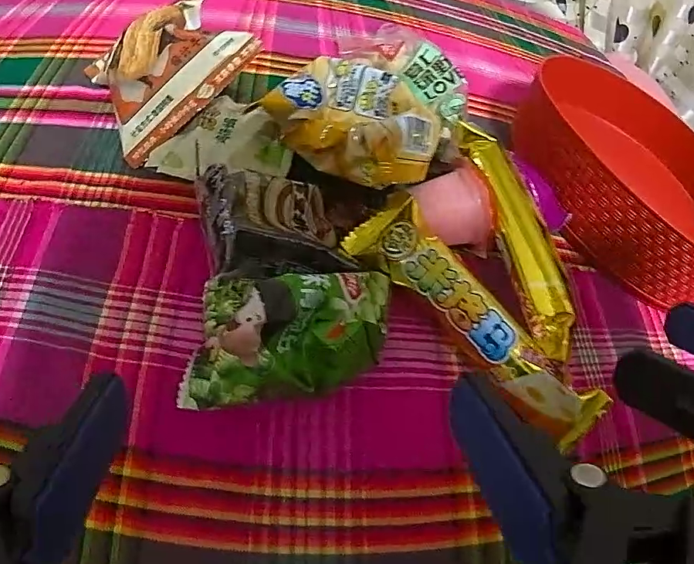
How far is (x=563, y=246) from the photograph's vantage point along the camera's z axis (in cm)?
26.1

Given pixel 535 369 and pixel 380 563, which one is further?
pixel 535 369

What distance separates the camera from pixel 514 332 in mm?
180

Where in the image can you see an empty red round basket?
(644, 197)

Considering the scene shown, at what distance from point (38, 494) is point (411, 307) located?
16.9 cm

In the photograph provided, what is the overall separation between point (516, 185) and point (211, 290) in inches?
5.60

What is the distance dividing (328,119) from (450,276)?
8.6 cm

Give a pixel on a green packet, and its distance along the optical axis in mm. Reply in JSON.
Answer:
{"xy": [289, 340], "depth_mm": 152}

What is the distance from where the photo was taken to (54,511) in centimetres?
6.4

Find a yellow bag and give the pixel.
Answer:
(366,120)

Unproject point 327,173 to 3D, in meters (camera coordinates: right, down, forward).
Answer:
(-0.008, -0.048, 0.208)

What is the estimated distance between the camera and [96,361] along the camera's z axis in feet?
0.511

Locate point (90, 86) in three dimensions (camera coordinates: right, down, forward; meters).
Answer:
(-0.155, -0.120, 0.243)

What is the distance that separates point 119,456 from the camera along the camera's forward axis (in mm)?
139

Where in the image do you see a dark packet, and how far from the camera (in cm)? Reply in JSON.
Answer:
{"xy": [273, 220], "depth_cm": 18.7}

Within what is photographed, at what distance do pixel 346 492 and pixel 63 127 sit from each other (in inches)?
9.06

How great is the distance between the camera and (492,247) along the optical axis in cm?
21.4

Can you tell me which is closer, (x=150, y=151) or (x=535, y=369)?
(x=535, y=369)

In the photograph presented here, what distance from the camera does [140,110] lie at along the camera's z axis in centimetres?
20.8

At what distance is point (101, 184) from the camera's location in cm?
20.2

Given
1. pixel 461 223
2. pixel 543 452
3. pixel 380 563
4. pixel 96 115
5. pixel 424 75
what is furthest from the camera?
pixel 424 75

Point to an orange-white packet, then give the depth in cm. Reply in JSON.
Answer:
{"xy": [181, 81], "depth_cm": 20.6}
